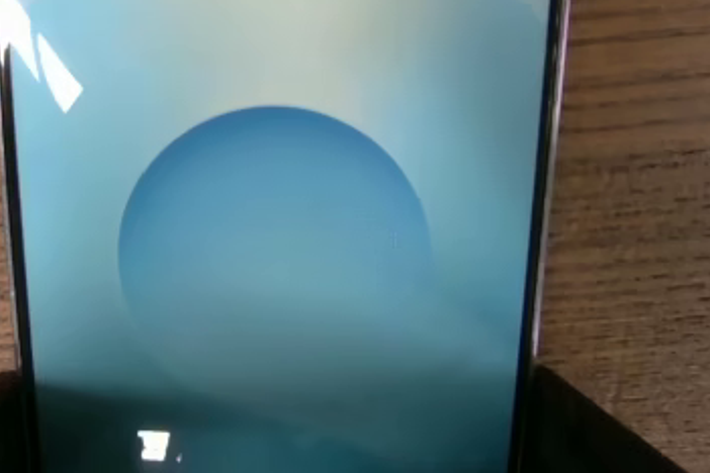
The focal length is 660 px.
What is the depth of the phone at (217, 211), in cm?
8.7
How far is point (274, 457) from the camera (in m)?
0.09
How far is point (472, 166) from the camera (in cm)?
8.5
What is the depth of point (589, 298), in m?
0.10
